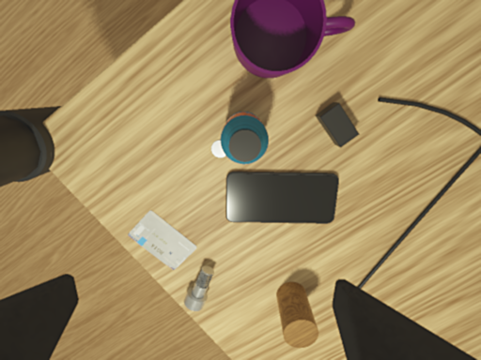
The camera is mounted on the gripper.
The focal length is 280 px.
how far r the fingers from the mug at (281,34)
(Unit: centimeters) Roughly is fine. Number only.
Answer: 32
Determine whether the card at (162,240) is within 80 cm of the end-effector fingertips. (Y/N)
Answer: Y
How far forward along the gripper's axis does the coin at (217,149) sit relative to the gripper's fingertips in centimeters? Roughly is fine. Number only.
Answer: 29
How far left/right must the TCP travel to sit in line with the surface at (393,284) in centimeters? Roughly is fine. Number only. Use signs: + is left.
Answer: -24
Can you tell me the distance from the gripper's fingers to the bolt at (199,290) in centimeters? Roughly is fine. Number only.
Answer: 34
